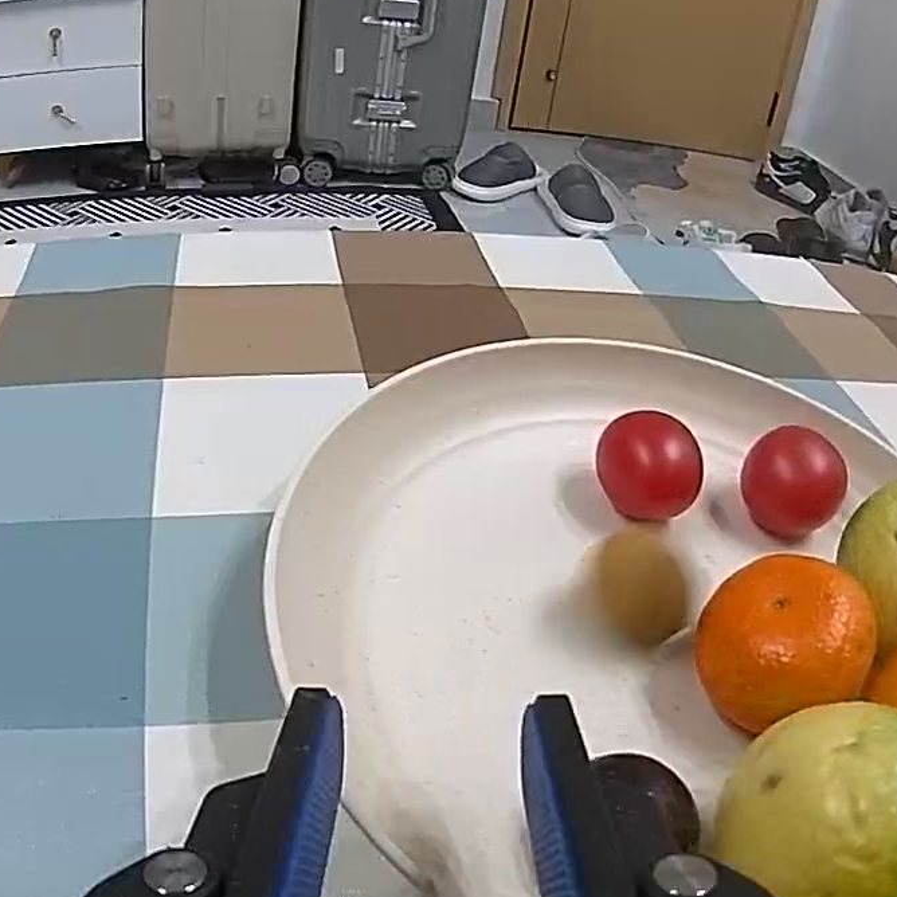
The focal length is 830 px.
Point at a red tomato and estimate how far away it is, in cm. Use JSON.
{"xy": [645, 451], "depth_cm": 21.0}
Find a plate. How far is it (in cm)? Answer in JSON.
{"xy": [437, 529], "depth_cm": 20.8}
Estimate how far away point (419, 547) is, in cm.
20.3
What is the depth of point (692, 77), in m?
2.05
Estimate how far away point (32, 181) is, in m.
1.46
